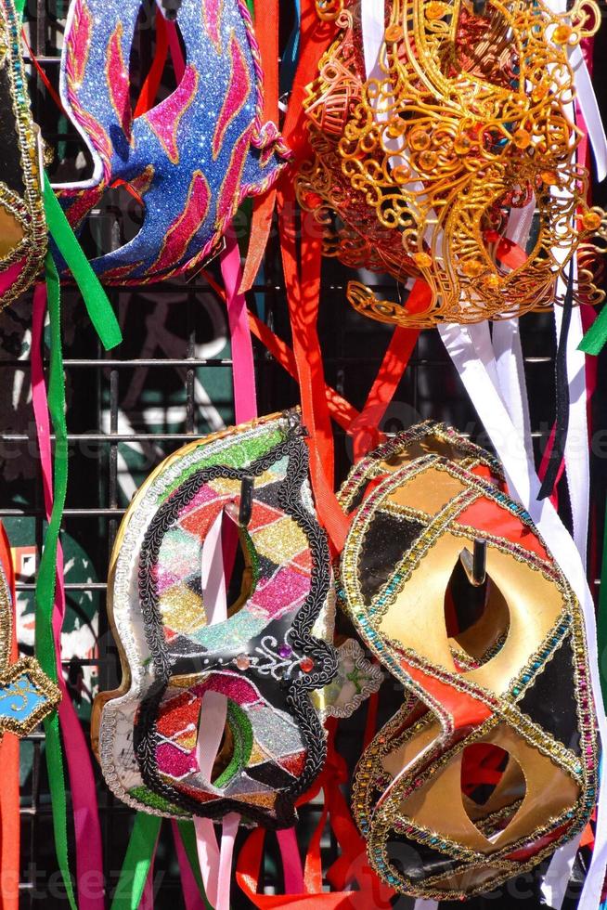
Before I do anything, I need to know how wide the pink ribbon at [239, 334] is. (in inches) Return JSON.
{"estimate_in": 0.3}
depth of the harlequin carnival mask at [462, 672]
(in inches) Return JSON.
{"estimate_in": 28.7}
